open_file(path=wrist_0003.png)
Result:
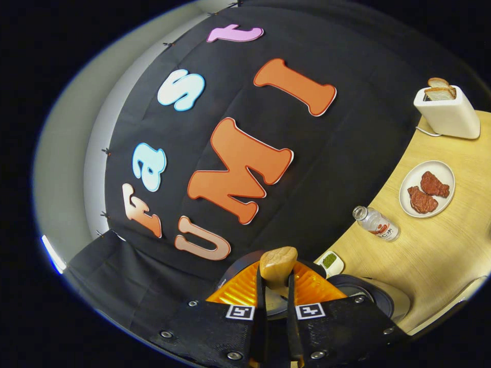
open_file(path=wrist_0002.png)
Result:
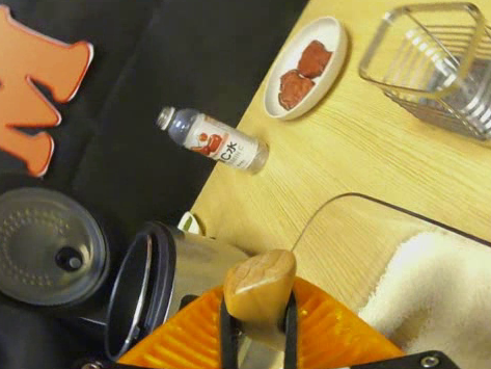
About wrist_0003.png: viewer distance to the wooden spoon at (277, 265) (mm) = 101
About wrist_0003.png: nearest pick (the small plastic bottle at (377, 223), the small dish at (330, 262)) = small plastic bottle
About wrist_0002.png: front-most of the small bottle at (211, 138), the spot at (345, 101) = spot at (345, 101)
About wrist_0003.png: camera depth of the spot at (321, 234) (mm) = 622
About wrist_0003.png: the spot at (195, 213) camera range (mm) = 703
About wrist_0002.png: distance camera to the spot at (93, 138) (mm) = 712
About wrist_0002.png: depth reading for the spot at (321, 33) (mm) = 510
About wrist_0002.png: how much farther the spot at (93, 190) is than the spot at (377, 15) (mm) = 376
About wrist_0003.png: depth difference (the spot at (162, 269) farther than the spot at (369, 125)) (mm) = 408
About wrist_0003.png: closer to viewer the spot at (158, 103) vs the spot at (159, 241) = spot at (158, 103)
